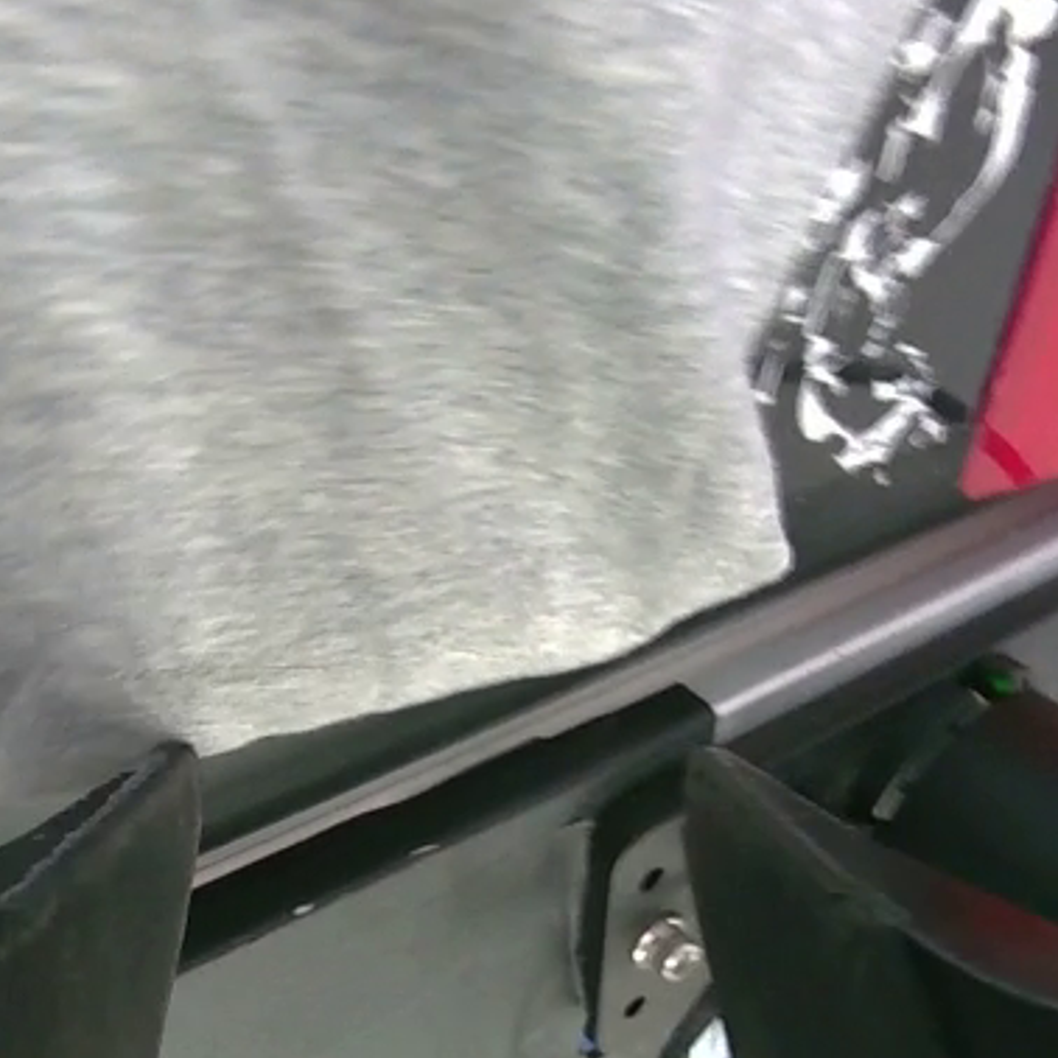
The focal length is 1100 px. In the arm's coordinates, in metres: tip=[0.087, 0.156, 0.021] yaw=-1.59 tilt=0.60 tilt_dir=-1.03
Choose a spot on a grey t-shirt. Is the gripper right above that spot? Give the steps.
Grey t-shirt: pixel (79, 356)
Where the gripper would land: (381, 718)
Error right in the picture ~ -0.032 m
Error up in the picture ~ 0.059 m
Picture right, in the arm's axes = (cos(yaw), sin(yaw)) = (cos(-1.59), sin(-1.59)) = (-0.019, -1.000)
Picture up, in the arm's axes = (-sin(yaw), cos(yaw)) = (1.000, -0.019)
Move = error right * picture right + error up * picture up = -0.032 * (-0.019, -1.000) + 0.059 * (1.000, -0.019) = (0.060, 0.031) m
Target = tip + move = (0.087, 0.156) + (0.060, 0.031) = (0.147, 0.187) m
Length of the move = sqrt(0.060**2 + 0.031**2) = 0.068 m
Lined up (within 0.02 m)? 0.068 >= 0.02, so no
